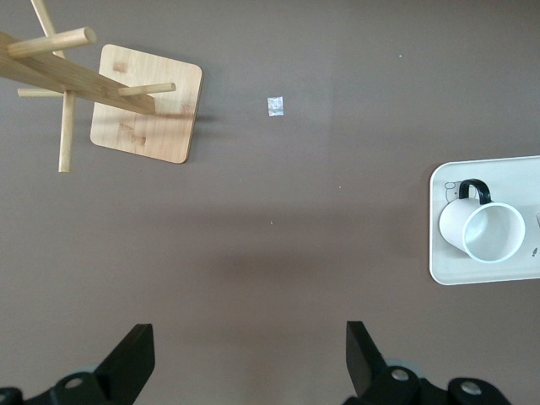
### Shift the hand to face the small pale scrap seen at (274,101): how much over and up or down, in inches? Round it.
right 1, up 8

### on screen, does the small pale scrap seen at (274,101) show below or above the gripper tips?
above

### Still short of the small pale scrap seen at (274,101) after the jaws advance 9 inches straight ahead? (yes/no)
yes

